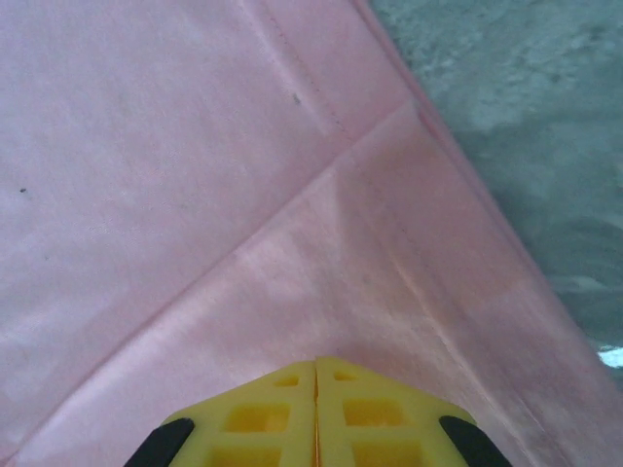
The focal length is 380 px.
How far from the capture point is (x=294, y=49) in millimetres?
97

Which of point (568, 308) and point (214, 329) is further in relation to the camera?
point (214, 329)

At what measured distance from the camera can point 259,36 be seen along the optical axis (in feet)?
0.327

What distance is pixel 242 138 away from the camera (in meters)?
0.106

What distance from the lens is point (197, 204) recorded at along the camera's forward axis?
4.47 inches

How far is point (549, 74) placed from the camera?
7.8cm

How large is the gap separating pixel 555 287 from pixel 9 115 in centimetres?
18.5

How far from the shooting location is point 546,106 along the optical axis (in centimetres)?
7.9

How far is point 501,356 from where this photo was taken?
8.9cm

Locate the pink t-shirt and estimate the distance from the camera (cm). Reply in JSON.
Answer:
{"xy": [175, 175], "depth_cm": 11.5}

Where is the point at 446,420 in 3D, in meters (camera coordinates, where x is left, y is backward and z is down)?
(-0.022, -0.062, 0.031)

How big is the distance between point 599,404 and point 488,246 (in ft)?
0.136

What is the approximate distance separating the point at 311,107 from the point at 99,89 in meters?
0.074

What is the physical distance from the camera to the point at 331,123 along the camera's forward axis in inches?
3.79

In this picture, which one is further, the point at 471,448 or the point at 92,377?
the point at 92,377

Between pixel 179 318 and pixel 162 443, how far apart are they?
0.067m

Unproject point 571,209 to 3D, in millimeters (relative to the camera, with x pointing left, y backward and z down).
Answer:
(-55, -80, -5)

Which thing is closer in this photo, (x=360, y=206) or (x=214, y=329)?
(x=360, y=206)
